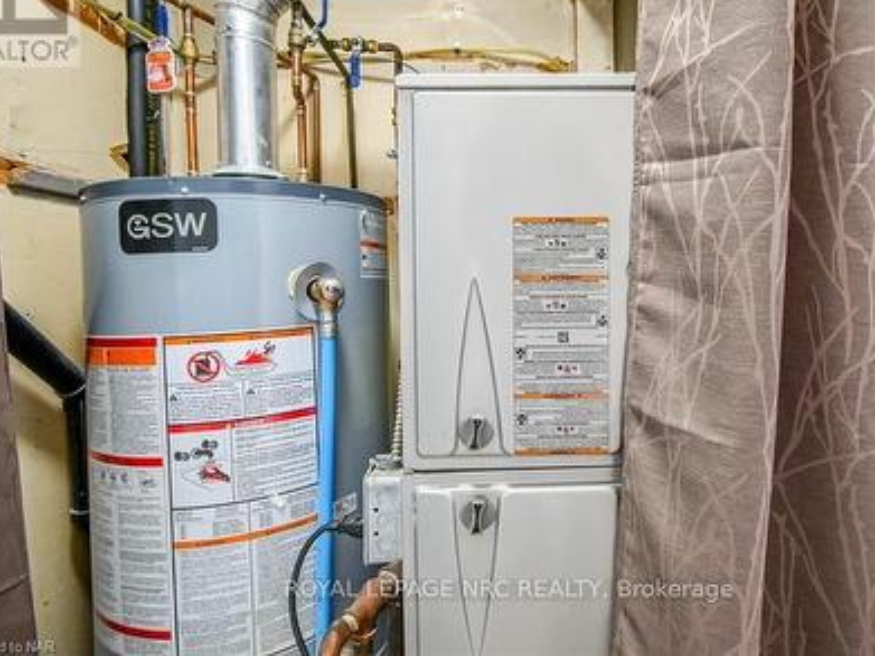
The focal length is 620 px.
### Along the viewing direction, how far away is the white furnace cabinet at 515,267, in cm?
95.8 cm from the camera.

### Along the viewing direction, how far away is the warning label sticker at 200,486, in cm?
100.0 cm from the camera.

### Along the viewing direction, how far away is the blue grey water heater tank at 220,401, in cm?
100.4 cm from the camera.

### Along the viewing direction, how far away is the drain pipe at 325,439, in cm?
110.0 cm from the camera.

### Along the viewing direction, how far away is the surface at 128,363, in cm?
101.0 cm from the camera.

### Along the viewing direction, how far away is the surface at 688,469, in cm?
84.0 cm from the camera.

